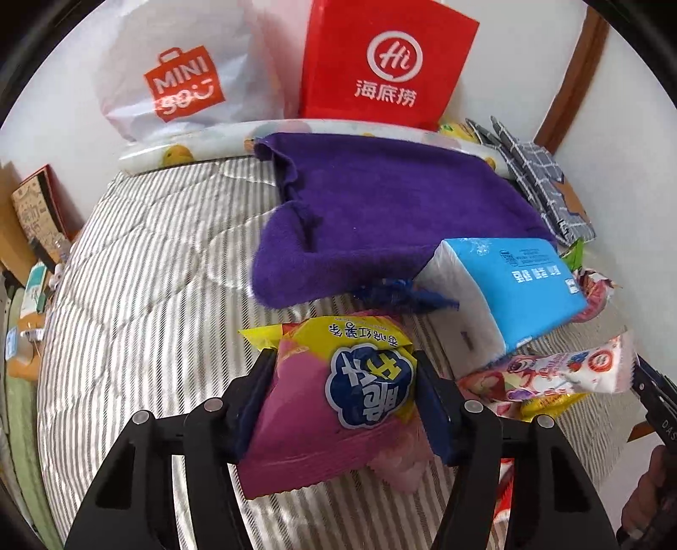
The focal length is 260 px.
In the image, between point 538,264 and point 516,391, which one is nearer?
point 516,391

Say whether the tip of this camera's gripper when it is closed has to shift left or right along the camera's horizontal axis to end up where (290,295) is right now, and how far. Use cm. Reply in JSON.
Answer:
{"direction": "left", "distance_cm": 3.4}

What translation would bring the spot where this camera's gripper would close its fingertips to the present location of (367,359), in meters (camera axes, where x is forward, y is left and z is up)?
(-0.040, -0.009, 0.009)

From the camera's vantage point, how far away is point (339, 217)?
0.777ft

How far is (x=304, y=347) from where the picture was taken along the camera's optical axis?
87 mm

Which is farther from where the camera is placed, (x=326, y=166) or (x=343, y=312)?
(x=326, y=166)

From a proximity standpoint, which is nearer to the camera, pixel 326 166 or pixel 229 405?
pixel 229 405

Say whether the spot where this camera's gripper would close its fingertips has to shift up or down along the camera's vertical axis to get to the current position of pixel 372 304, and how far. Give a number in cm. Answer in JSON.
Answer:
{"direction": "up", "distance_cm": 2.2}

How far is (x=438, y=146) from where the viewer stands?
337 millimetres

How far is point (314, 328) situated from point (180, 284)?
0.140 meters

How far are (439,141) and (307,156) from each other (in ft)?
0.692

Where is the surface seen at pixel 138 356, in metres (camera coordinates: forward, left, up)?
(0.133, 0.141, -0.047)

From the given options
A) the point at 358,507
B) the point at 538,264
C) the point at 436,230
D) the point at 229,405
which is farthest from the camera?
the point at 436,230

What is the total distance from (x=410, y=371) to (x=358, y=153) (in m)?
0.293

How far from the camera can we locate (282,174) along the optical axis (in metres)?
0.228

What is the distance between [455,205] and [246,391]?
0.309 meters

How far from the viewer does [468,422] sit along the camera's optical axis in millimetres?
65

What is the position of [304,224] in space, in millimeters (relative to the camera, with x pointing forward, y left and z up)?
(199, 31, 50)

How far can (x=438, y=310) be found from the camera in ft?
0.592

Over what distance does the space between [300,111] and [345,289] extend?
1.122ft

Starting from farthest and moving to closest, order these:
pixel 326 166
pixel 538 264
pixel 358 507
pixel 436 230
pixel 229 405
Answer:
pixel 326 166
pixel 436 230
pixel 538 264
pixel 358 507
pixel 229 405

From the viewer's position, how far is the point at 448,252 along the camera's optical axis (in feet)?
0.540

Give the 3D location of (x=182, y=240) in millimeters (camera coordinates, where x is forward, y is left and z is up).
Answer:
(198, 144, 42)

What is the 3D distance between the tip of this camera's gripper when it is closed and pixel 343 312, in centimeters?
5.7

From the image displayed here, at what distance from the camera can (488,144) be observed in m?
0.424

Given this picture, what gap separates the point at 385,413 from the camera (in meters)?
0.087

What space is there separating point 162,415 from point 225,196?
0.696 ft
